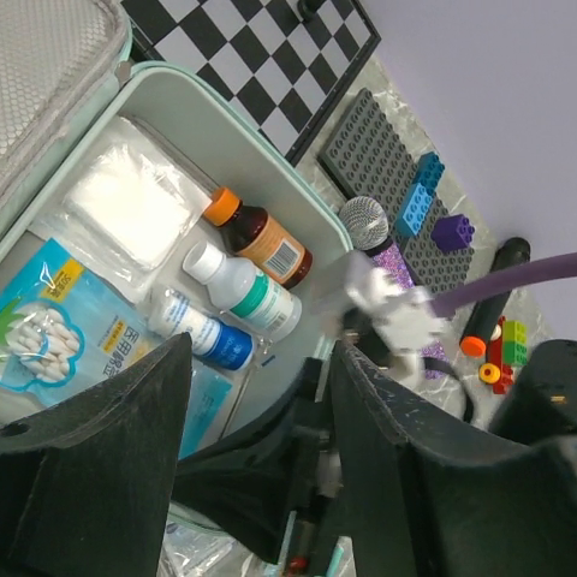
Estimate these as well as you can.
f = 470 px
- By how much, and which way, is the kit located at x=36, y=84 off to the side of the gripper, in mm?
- left 123mm
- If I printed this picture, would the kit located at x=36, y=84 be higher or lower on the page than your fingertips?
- higher
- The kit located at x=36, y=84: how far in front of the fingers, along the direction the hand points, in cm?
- 15.5cm
